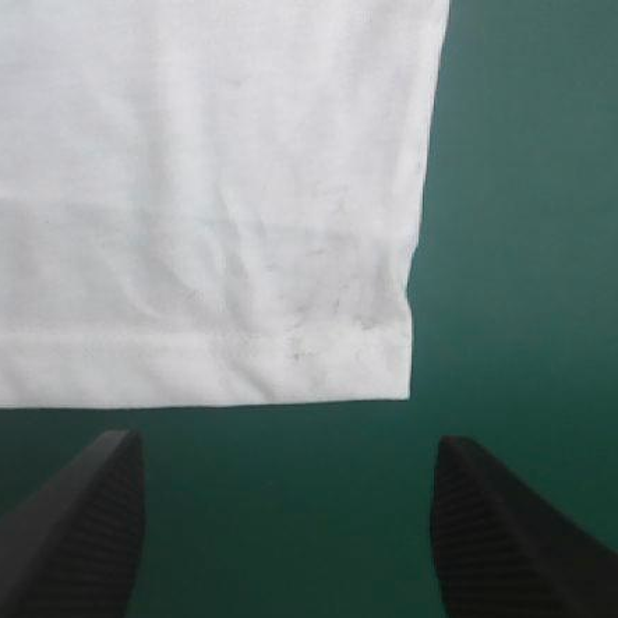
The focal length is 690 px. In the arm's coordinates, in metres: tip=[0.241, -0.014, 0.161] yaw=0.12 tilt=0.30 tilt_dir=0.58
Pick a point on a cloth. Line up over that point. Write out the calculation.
Cloth: at (110, 202)
Going straight down, the gripper lands at: (207, 347)
Gap right in the picture ≈ -0.026 m
Gap up in the picture ≈ 0.042 m
Picture right, in the arm's axes = (cos(yaw), sin(yaw)) = (cos(0.12), sin(0.12)) = (0.993, 0.120)
Picture up, in the arm's axes = (-sin(yaw), cos(yaw)) = (-0.120, 0.993)
Move = gap right × picture right + gap up × picture up = -0.026 × (0.993, 0.120) + 0.042 × (-0.120, 0.993) = (-0.031, 0.039) m
New position = tip + move = (0.241, -0.014) + (-0.031, 0.039) = (0.210, 0.025) m
Distance to move = √((-0.031)² + 0.039²) = 0.050 m
Already lined up (within 0.02 m)? 0.050 ≥ 0.02, so no
